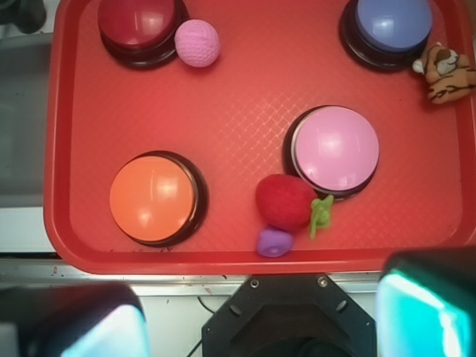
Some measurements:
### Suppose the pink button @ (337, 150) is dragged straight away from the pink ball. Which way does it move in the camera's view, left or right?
right

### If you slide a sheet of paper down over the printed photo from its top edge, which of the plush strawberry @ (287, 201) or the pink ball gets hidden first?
the pink ball

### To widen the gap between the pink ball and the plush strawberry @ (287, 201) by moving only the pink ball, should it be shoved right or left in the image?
left

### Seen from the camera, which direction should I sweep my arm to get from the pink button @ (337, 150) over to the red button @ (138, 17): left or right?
left

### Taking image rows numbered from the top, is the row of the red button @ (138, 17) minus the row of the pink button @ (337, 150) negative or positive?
negative

